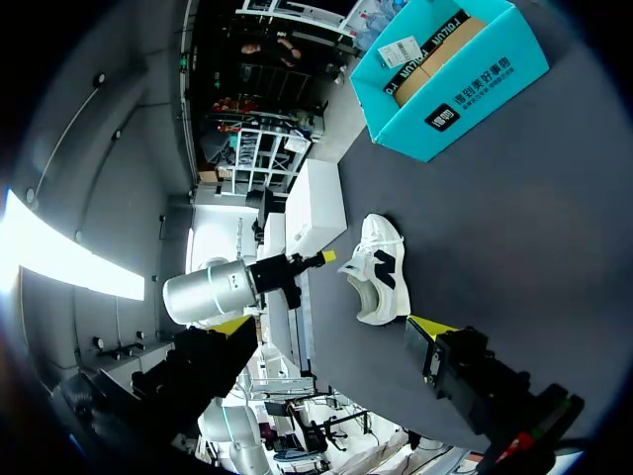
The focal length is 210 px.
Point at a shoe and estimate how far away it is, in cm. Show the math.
Location: (376, 268)
Edges: (343, 273), (403, 267)
Size in the image = √((403 − 343)² + (273 − 267)²) = 60 px
True size ≈ 14.5 cm
Distance from the camera = focal length × true size / size in the image = 210 × 14.5 / 60 = 50.8 cm
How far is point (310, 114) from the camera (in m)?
3.158
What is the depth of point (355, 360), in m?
0.661
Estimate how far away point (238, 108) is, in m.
2.614
